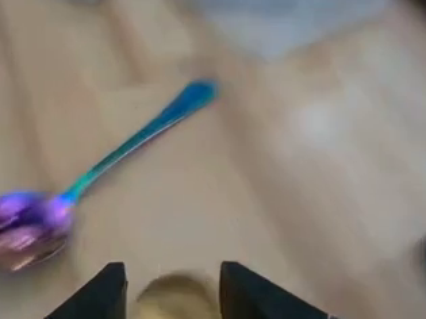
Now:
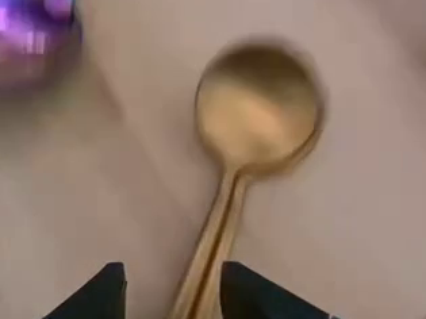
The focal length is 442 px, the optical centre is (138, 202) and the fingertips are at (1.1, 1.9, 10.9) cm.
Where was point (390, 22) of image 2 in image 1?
[305, 269]
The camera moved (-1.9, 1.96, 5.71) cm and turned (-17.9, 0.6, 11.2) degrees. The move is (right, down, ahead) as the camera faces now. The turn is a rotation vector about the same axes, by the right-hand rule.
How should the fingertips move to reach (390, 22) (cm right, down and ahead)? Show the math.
In image 1: (305, 269)
Lens distortion: small
With the camera's turn undone = (305, 269) rotated by (17.9, -0.6, -11.2) degrees = (298, 97)
Parallax in x = 298 - 390 = -92 px
Pixels from centre = 298 - 138 = 160 px
Depth = (focal length * move right - pixels from centre * move ahead) / parallax = (442 * (-1.9) - 160 * 5.71) / (-92) = (-839.8 - 913.6) / (-92) = -1753.4 / (-92) = 19.1 cm
Right of the camera: about 11.1 cm
Down from the camera: about -7.9 cm
From the fingertips = (right, down, depth) - fingertips = (11.1, -7.9, 19.1) - (1.1, 1.9, 10.9) = (10.0, -9.8, 8.2) cm
Is that point where the fingertips would close? no
